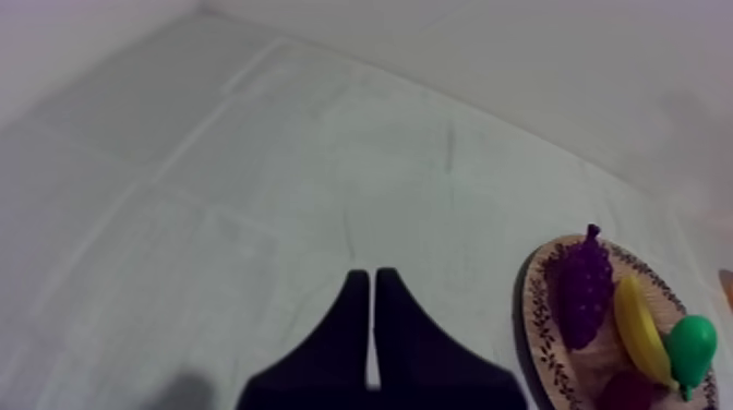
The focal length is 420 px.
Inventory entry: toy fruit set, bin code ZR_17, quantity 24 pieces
Could you estimate how far the spot at (543, 328) is from the camera?

0.347 metres

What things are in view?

Black gripper fingers, patterned round plate, toy grapes, banana, green pear-shaped toy, dark red toy

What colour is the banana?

Yellow

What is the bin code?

ZR_17

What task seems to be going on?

A gripper seems to be handling toy fruit on or near a round plate.

distance from camera to the point at (579, 269)?

0.368 metres

Estimate the real-world distance between the spot at (543, 328) and the point at (502, 310).

0.044 metres

How much distance separates the camera from the point at (471, 158)?

0.547 metres

